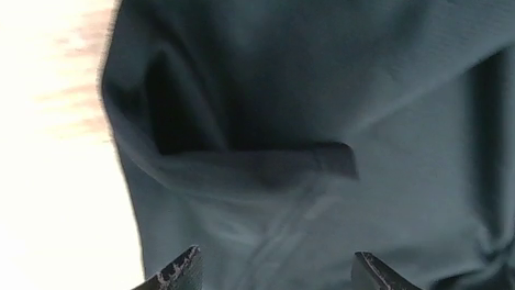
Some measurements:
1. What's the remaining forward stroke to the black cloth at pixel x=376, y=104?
49 mm
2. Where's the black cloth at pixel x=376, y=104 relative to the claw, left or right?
right
